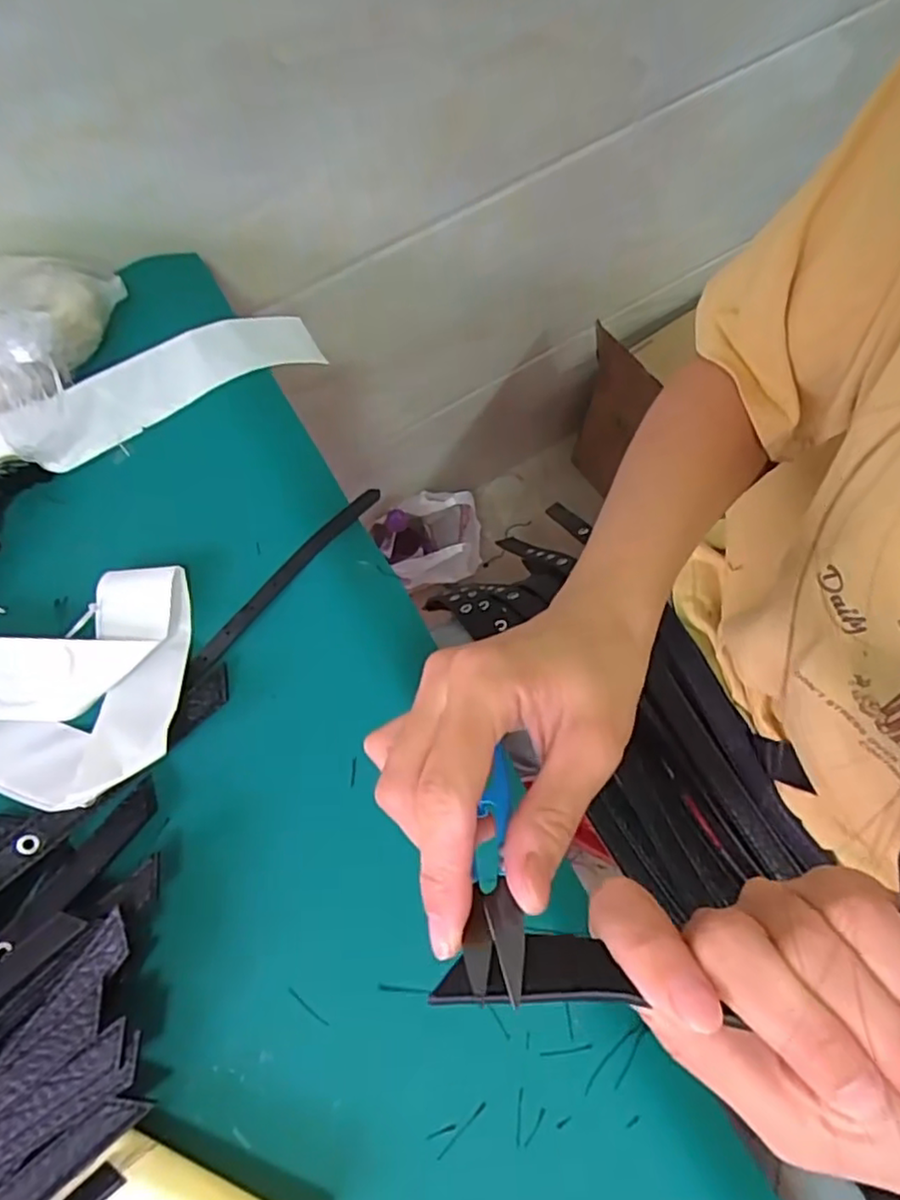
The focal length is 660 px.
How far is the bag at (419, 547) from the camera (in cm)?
102.7
